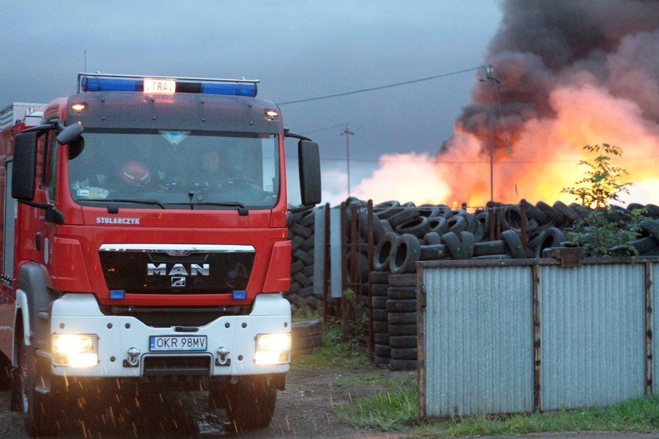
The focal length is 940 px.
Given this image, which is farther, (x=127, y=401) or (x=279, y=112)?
(x=127, y=401)

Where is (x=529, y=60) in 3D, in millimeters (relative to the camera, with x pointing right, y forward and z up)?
(8226, 38531, 6545)

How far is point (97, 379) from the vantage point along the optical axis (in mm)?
8203

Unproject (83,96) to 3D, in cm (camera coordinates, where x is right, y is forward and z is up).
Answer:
(-229, 871, 115)

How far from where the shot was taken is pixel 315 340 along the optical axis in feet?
51.5

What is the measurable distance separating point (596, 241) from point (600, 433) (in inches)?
103

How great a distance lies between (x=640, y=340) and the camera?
10227 millimetres

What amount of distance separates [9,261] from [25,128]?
1.48m

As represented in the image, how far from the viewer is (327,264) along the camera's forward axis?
16812 millimetres

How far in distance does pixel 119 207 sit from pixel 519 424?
14.2 feet

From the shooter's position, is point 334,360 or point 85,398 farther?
point 334,360

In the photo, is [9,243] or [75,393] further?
[9,243]

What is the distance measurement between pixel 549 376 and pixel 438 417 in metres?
1.31

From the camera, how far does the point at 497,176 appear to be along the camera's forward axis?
41.5 metres

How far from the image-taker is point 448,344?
945cm

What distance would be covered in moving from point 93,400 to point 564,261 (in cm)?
552

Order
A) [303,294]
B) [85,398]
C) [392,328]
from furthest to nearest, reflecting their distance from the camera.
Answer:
[303,294], [392,328], [85,398]

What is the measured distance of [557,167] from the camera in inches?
1499

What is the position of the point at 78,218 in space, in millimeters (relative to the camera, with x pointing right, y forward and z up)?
(-2191, 8148, 10)

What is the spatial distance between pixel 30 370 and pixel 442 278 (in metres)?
4.08

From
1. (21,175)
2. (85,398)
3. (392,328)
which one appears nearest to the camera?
(21,175)

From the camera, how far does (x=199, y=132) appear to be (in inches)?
346

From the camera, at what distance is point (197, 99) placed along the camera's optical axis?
8984 mm
